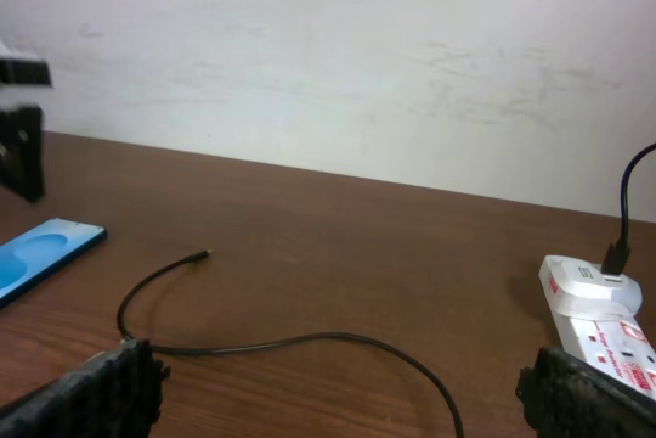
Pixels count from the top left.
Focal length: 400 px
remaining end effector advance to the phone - 0.230m.
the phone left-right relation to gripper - Left.
